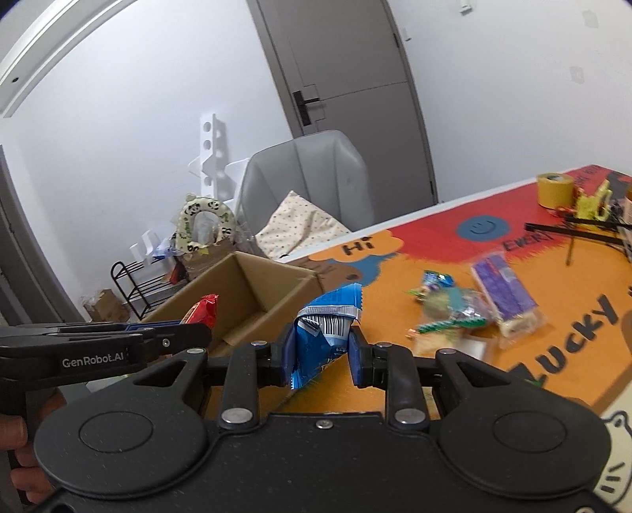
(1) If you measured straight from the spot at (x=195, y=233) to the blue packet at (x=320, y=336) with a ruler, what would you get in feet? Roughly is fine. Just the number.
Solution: 6
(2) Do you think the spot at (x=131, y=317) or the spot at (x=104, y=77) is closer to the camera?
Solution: spot at (x=104, y=77)
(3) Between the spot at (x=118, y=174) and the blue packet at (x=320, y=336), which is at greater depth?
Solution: spot at (x=118, y=174)
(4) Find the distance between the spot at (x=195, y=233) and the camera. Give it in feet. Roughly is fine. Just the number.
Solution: 6
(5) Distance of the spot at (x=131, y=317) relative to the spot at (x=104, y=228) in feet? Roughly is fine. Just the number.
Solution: 3
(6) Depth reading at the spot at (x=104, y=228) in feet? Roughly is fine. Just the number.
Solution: 6
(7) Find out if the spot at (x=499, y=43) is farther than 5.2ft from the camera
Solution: nope
